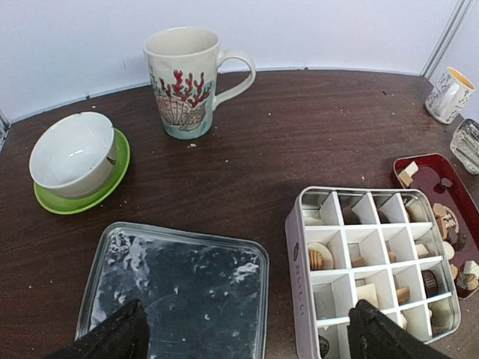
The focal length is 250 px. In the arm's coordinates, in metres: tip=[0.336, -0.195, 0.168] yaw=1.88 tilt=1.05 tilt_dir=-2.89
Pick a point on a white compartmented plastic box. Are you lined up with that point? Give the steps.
White compartmented plastic box: at (325, 295)
Going straight down, the gripper lands at: (232, 332)
Offset right in the image ≈ 0.098 m
Offset up in the image ≈ 0.038 m
Image right, in the arm's axes = (cos(yaw), sin(yaw)) = (cos(1.88), sin(1.88)) = (-0.304, 0.953)
Image up, in the arm's axes = (-sin(yaw), cos(yaw)) = (-0.953, -0.304)
Move = offset right · image right + offset up · image up = 0.098 · (-0.304, 0.953) + 0.038 · (-0.953, -0.304) = (-0.066, 0.082) m
New position = tip + move = (0.336, -0.195) + (-0.066, 0.082) = (0.270, -0.113) m
Distance to move = √((-0.066)² + 0.082²) = 0.105 m
Lined up (within 0.02 m)? 0.105 ≥ 0.02, so no
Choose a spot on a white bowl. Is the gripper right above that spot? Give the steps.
White bowl: at (73, 156)
Going straight down, the gripper lands at: (232, 332)
Offset right in the image ≈ -0.224 m
Offset up in the image ≈ 0.185 m
Image right, in the arm's axes = (cos(yaw), sin(yaw)) = (cos(1.88), sin(1.88)) = (-0.304, 0.953)
Image up, in the arm's axes = (-sin(yaw), cos(yaw)) = (-0.953, -0.304)
Move = offset right · image right + offset up · image up = -0.224 · (-0.304, 0.953) + 0.185 · (-0.953, -0.304) = (-0.108, -0.270) m
New position = tip + move = (0.336, -0.195) + (-0.108, -0.270) = (0.228, -0.465) m
Distance to move = √((-0.108)² + (-0.270)²) = 0.291 m
Lined up (within 0.02 m)? 0.291 ≥ 0.02, so no
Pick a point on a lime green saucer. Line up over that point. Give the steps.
Lime green saucer: at (57, 205)
Going straight down, the gripper lands at: (232, 332)
Offset right in the image ≈ -0.227 m
Offset up in the image ≈ 0.117 m
Image right, in the arm's axes = (cos(yaw), sin(yaw)) = (cos(1.88), sin(1.88)) = (-0.304, 0.953)
Image up, in the arm's axes = (-sin(yaw), cos(yaw)) = (-0.953, -0.304)
Move = offset right · image right + offset up · image up = -0.227 · (-0.304, 0.953) + 0.117 · (-0.953, -0.304) = (-0.042, -0.252) m
New position = tip + move = (0.336, -0.195) + (-0.042, -0.252) = (0.294, -0.447) m
Distance to move = √((-0.042)² + (-0.252)²) = 0.255 m
Already lined up (within 0.02 m)? 0.255 ≥ 0.02, so no
